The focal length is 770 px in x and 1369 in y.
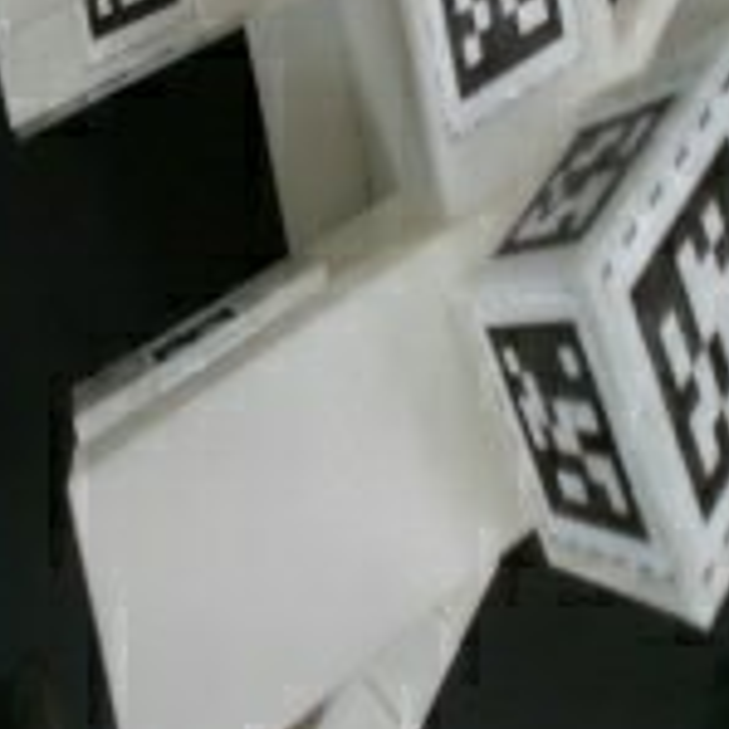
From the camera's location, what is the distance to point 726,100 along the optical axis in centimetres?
9.8

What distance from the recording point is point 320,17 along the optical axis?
21.0 centimetres

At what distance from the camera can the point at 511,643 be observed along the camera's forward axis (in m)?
0.232

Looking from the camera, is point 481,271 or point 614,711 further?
point 614,711

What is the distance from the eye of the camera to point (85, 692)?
9.19 inches

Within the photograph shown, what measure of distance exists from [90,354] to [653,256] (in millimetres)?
175

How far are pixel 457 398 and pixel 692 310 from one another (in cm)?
3.5

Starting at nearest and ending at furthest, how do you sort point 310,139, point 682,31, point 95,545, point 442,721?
point 95,545 → point 682,31 → point 310,139 → point 442,721

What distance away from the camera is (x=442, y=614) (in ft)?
0.658

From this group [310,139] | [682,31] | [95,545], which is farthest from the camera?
[310,139]

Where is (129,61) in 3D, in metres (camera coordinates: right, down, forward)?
(-0.053, -0.039, 0.172)

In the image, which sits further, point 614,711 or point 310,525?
point 614,711

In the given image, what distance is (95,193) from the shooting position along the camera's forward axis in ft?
0.725

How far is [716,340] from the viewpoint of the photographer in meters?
0.097

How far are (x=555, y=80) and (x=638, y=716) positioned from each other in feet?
0.474

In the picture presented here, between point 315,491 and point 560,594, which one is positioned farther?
point 560,594

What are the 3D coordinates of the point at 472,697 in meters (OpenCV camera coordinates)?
(0.032, 0.056, 0.233)

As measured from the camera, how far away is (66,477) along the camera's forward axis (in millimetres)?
228

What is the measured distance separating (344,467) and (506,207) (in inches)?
1.32

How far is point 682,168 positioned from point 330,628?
0.191 feet

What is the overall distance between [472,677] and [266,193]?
0.101 meters

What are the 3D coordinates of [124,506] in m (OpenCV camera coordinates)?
(-0.032, 0.011, 0.103)

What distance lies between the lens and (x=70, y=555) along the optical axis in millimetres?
230
